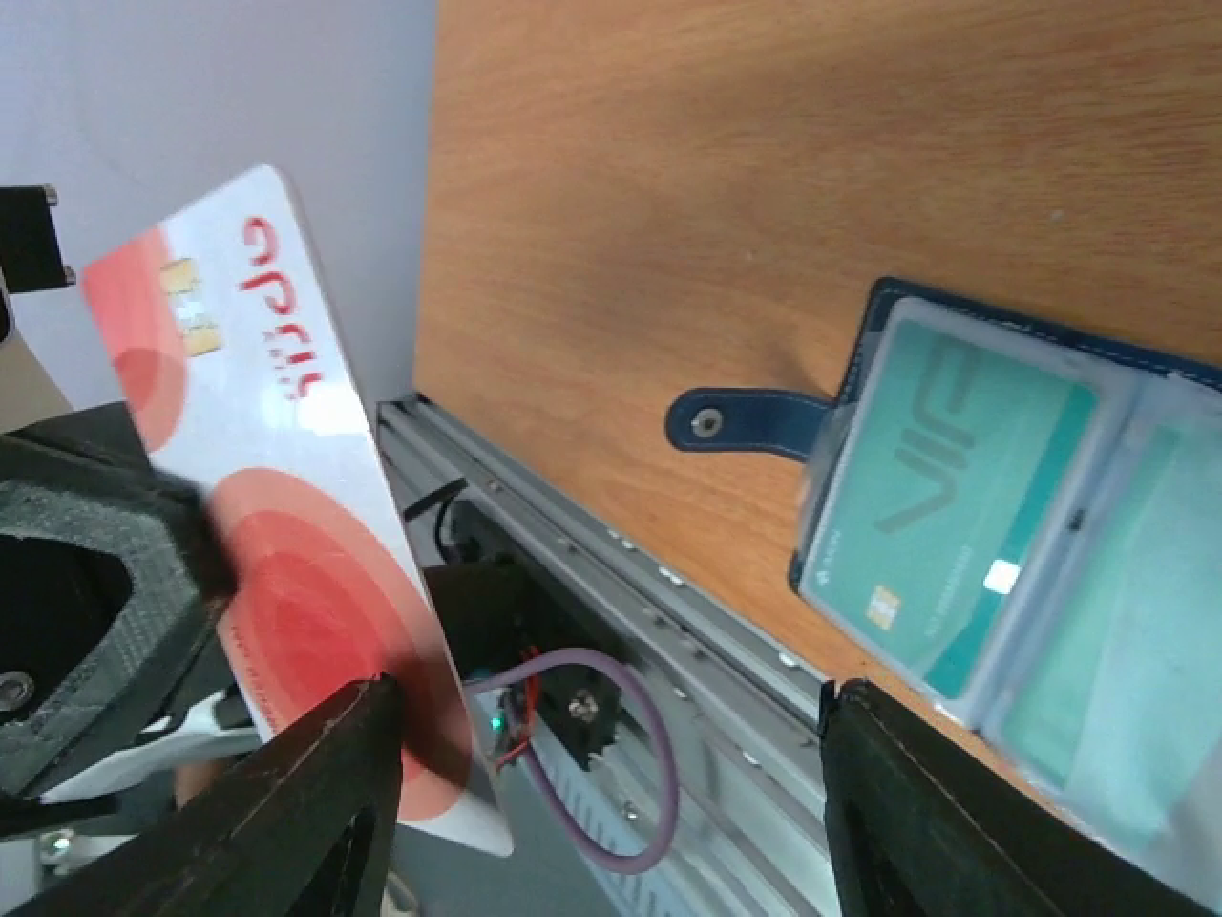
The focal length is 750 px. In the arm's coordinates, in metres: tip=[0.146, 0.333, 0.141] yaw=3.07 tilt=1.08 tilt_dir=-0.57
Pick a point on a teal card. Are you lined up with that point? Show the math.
Teal card: at (957, 459)
Spot straight below the gripper: (1101, 610)
Gap right in the image ≈ -0.032 m
Gap up in the image ≈ 0.031 m
Image right, in the arm's axes = (cos(yaw), sin(yaw)) = (cos(3.07), sin(3.07)) = (-0.997, 0.072)
Image up, in the arm's axes = (-sin(yaw), cos(yaw)) = (-0.072, -0.997)
Move = gap right × image right + gap up × image up = -0.032 × (-0.997, 0.072) + 0.031 × (-0.072, -0.997) = (0.030, -0.033) m
Target = tip + move = (0.146, 0.333) + (0.030, -0.033) = (0.176, 0.300) m
Distance to move = √(0.030² + (-0.033)²) = 0.045 m
Lined up (within 0.02 m)? 0.045 ≥ 0.02, so no
